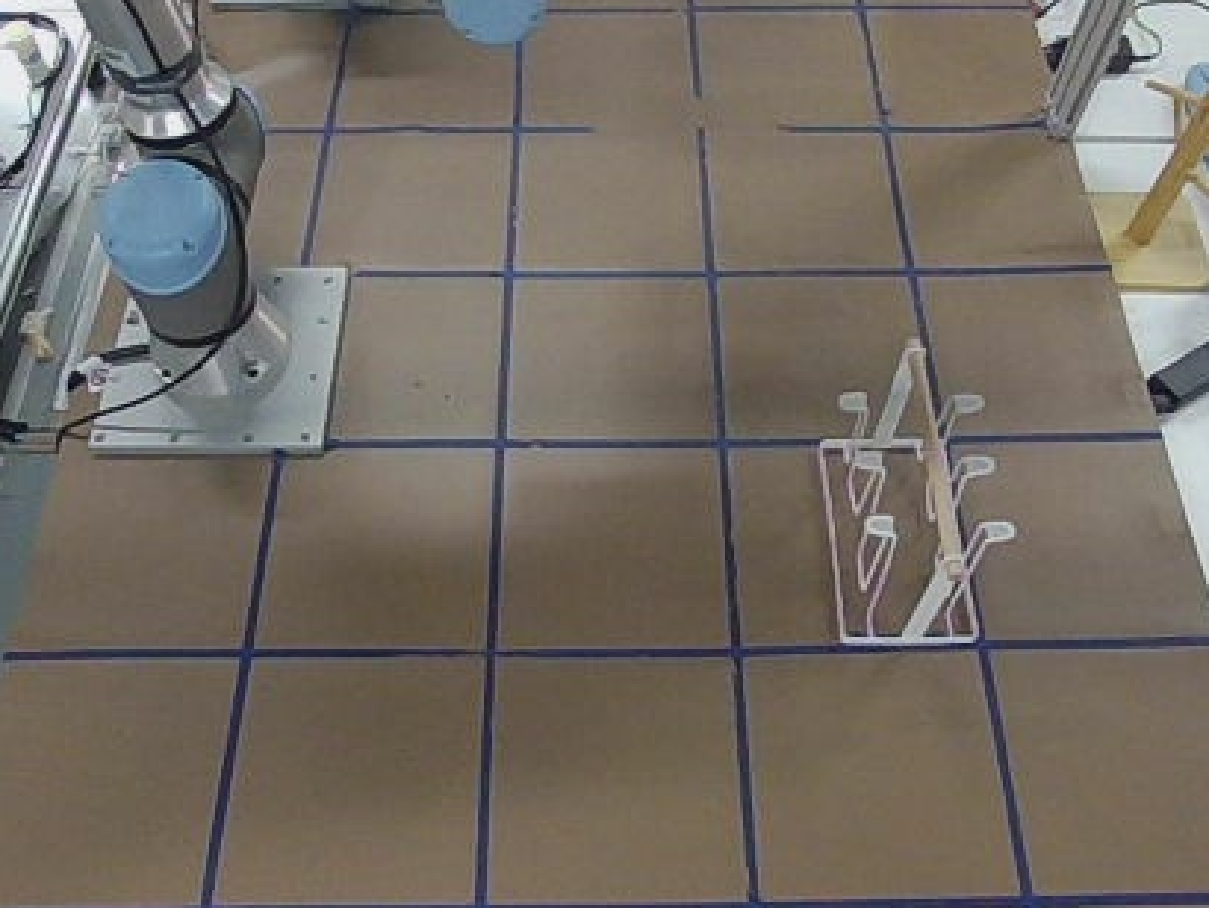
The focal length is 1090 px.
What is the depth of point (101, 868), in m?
0.962
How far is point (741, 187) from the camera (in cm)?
136.4
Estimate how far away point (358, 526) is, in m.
1.131
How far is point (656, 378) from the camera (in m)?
1.223
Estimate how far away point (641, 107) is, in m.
1.443
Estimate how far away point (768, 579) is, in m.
1.098
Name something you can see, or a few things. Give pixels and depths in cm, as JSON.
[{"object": "white wire cup rack", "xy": [903, 552], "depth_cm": 111.0}, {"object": "wooden mug tree stand", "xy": [1160, 246], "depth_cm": 139.4}]
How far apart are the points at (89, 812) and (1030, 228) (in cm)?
121.2
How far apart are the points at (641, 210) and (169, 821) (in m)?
0.862
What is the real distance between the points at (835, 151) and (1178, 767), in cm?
82.9
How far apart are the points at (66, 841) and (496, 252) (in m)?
0.777
